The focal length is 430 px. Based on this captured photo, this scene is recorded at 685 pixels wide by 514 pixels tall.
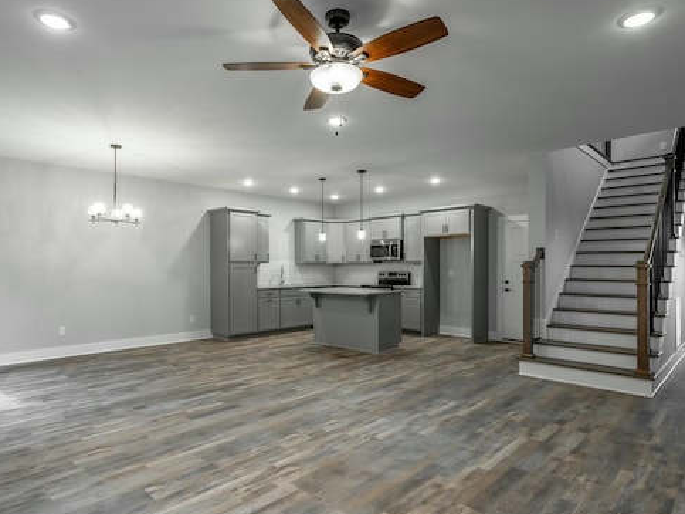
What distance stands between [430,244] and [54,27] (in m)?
6.76

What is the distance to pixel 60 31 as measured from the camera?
8.81ft

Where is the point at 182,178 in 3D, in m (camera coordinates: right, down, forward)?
(-2.67, -1.30, 7.05)

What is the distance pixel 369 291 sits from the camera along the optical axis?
6.44m

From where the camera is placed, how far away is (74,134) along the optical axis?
4680 millimetres

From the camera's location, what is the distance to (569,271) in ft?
20.9

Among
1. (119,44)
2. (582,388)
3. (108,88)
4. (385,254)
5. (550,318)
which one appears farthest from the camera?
(385,254)

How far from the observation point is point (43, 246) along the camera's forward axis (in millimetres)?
5924

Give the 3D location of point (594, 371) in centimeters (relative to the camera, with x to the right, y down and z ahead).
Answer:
(270, 123, 465)

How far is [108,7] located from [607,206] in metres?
7.43

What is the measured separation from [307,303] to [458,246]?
3.23 meters

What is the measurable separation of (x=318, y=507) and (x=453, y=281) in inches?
258

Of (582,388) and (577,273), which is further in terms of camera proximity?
(577,273)

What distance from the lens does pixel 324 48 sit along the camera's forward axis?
8.01 ft

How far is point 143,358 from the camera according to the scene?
5920 mm

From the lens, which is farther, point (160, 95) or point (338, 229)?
point (338, 229)

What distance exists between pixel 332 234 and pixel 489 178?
3735 millimetres

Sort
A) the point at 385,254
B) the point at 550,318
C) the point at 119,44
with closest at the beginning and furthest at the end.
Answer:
1. the point at 119,44
2. the point at 550,318
3. the point at 385,254

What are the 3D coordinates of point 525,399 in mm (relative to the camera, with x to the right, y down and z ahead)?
(1776, 1392, 4190)

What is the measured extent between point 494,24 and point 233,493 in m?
3.20

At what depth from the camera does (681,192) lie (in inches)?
257

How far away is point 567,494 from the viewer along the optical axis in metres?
2.44

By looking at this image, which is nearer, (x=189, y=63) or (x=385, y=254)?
(x=189, y=63)
